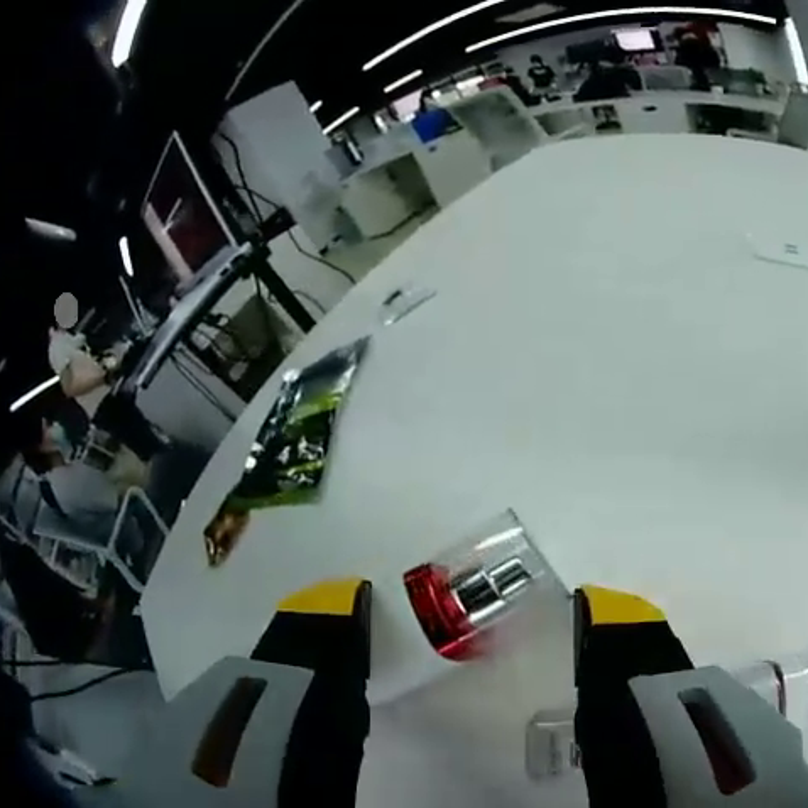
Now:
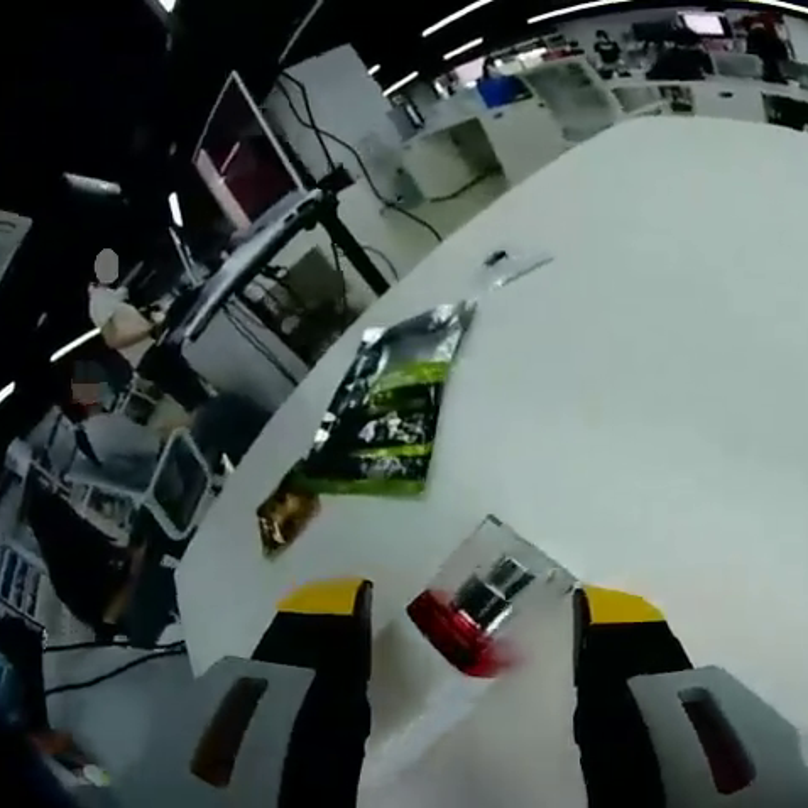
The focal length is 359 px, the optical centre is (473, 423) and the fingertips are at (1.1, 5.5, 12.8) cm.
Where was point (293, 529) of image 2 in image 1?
[229, 542]
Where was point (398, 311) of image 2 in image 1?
[312, 353]
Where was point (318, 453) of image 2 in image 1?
[248, 477]
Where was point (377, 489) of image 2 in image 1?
[290, 499]
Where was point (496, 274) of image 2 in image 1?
[390, 312]
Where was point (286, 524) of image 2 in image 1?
[224, 538]
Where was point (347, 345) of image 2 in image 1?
[272, 386]
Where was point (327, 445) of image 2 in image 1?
[254, 470]
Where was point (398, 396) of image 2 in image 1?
[306, 423]
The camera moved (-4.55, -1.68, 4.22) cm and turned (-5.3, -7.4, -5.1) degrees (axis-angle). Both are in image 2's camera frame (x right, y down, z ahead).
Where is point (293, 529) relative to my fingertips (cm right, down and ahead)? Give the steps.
Match in image 1: (229, 542)
Lens distortion: too large to triangulate
Depth by eye ≈ 21.2 cm
Right of the camera ≈ -12.1 cm
Down from the camera ≈ 7.1 cm
Offset = (right, down, depth) − fingertips = (-12.1, 7.1, 21.2) − (1.1, 5.5, 12.8) = (-13.2, 1.6, 8.4) cm
Between the fingers? no
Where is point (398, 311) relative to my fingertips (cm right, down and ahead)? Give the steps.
Match in image 1: (312, 353)
Lens distortion: too large to triangulate
Depth by eye ≈ 31.5 cm
Right of the camera ≈ -7.0 cm
Down from the camera ≈ -10.4 cm
Offset = (right, down, depth) − fingertips = (-7.0, -10.4, 31.5) − (1.1, 5.5, 12.8) = (-8.1, -15.9, 18.7) cm
Between the fingers? no
